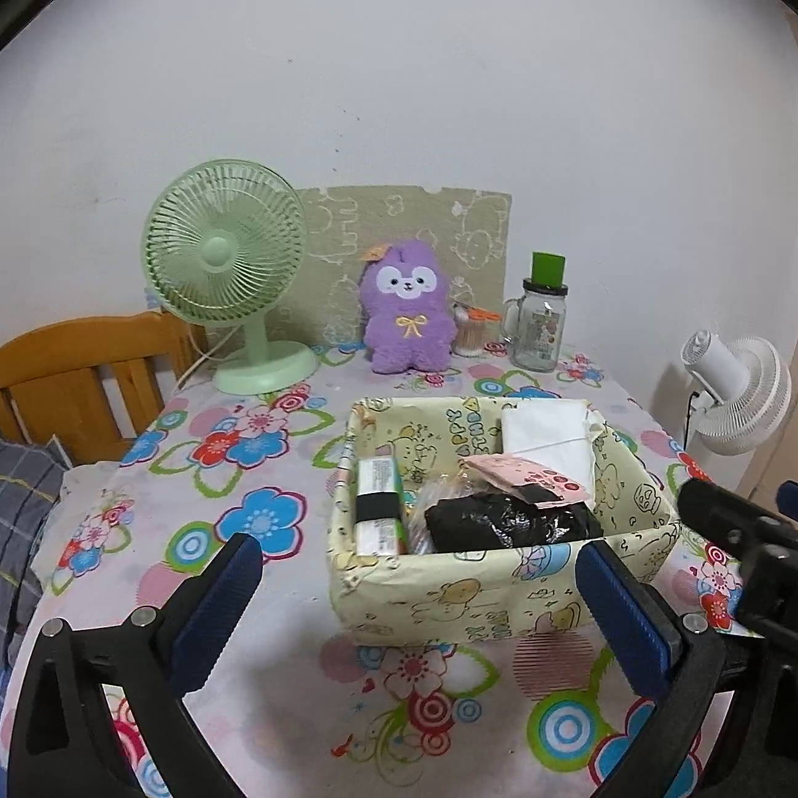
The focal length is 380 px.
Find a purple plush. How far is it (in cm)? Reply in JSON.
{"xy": [407, 313], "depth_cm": 54.4}
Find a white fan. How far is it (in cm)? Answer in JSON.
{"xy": [733, 393], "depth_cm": 60.3}
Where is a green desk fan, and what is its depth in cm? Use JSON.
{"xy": [229, 277], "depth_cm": 38.5}
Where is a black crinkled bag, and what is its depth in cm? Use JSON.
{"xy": [506, 522], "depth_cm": 19.9}
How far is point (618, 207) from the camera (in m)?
0.58
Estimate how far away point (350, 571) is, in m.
0.16
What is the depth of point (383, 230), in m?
0.59
